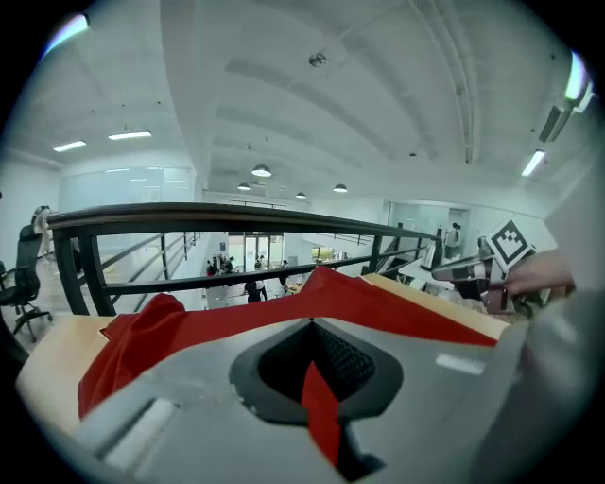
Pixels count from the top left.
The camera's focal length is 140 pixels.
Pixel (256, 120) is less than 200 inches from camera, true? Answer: Yes.
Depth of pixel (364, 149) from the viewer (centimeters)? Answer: 411.9 centimeters or so.
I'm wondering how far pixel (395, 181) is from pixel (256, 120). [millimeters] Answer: They're about 5049 millimeters apart.
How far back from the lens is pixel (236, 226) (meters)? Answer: The camera is 0.417 meters from pixel (236, 226).
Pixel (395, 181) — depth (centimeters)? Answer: About 460.1 centimeters from the camera.
